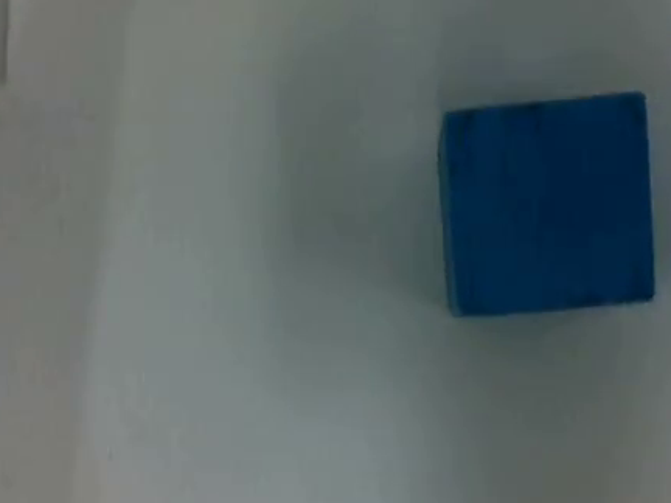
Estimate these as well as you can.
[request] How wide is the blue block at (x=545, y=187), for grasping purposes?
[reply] Around 2.0 inches, I'd say.
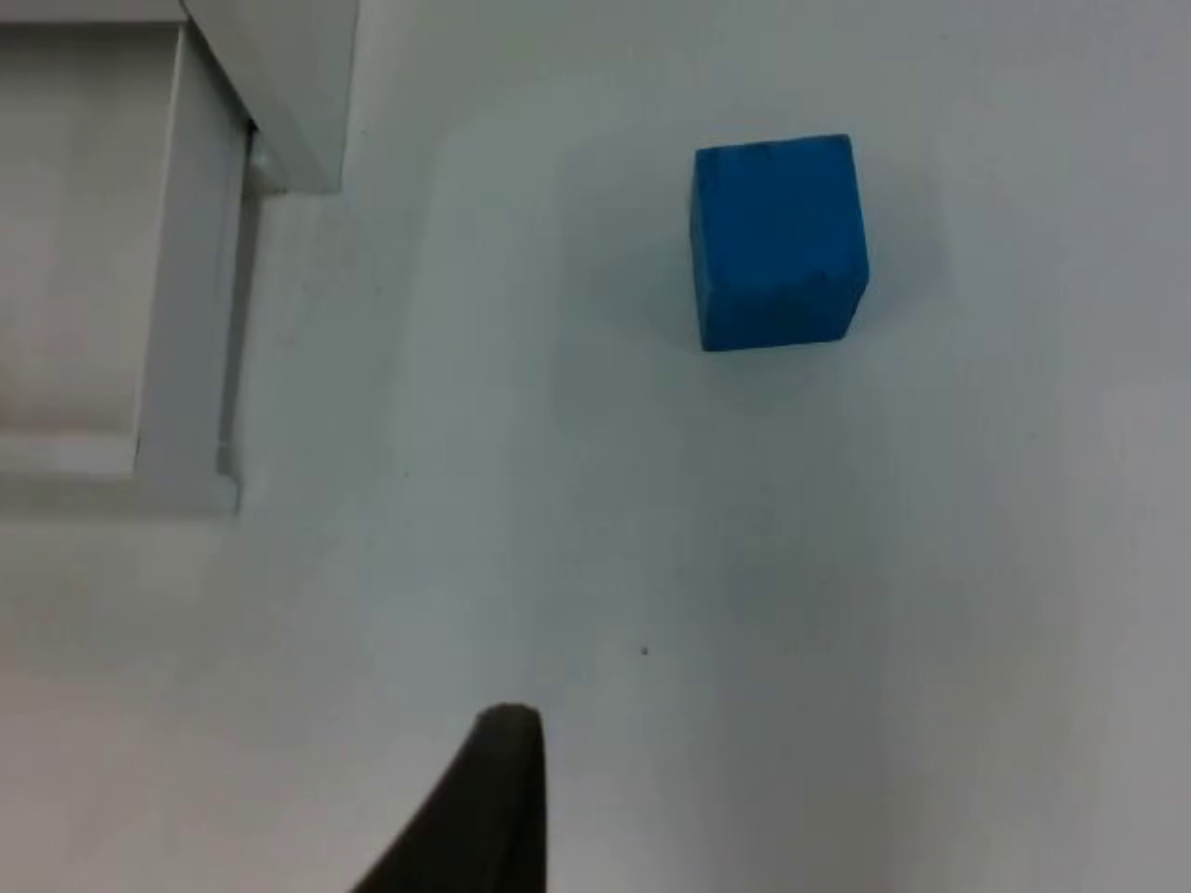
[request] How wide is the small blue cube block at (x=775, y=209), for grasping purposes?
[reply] Around 2.1 inches, I'd say.
